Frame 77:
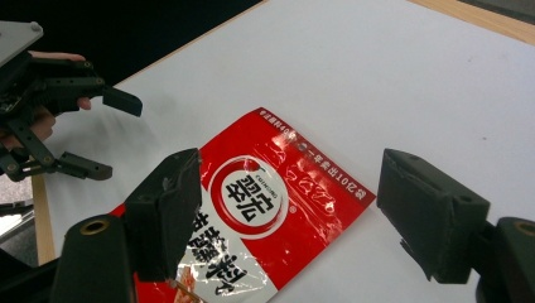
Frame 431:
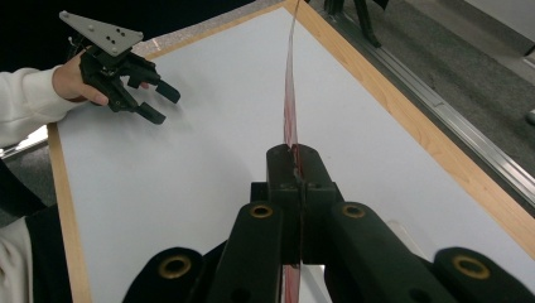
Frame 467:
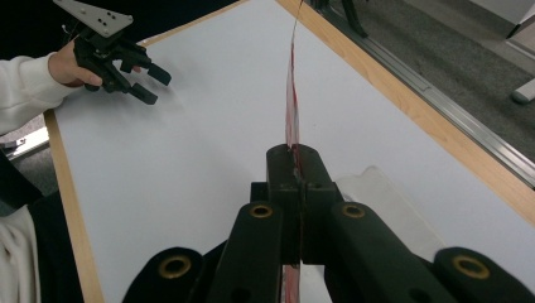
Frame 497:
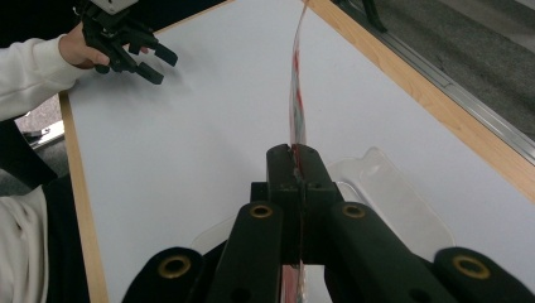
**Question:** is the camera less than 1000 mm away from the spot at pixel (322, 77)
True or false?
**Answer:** true

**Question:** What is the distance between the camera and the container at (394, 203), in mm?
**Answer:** 325 mm

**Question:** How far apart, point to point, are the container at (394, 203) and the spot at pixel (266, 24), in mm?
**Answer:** 411 mm

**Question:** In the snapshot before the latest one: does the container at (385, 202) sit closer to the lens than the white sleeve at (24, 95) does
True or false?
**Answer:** true

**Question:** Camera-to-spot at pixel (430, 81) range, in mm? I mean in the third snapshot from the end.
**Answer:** 1280 mm

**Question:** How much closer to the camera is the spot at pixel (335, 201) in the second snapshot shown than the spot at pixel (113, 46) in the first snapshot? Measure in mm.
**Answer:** 494 mm

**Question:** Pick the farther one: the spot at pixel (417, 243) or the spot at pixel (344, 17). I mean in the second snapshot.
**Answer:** the spot at pixel (344, 17)

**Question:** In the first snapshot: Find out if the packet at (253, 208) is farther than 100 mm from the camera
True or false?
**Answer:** true

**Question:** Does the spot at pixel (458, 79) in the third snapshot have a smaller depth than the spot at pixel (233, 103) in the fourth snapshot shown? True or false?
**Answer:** false

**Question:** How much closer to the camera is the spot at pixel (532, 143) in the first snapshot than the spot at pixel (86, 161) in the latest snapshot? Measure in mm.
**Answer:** 210 mm

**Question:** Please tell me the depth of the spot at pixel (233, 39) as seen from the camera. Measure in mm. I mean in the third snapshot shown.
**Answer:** 552 mm

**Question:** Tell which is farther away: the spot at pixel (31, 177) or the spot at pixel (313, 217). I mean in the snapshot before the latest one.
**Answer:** the spot at pixel (31, 177)

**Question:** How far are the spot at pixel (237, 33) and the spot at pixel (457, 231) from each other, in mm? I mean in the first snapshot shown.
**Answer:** 385 mm

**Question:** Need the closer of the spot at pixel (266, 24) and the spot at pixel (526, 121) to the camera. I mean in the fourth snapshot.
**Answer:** the spot at pixel (266, 24)

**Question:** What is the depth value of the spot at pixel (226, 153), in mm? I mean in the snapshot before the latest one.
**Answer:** 431 mm

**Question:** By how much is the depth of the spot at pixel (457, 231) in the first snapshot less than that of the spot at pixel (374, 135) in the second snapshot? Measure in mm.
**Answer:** 365 mm

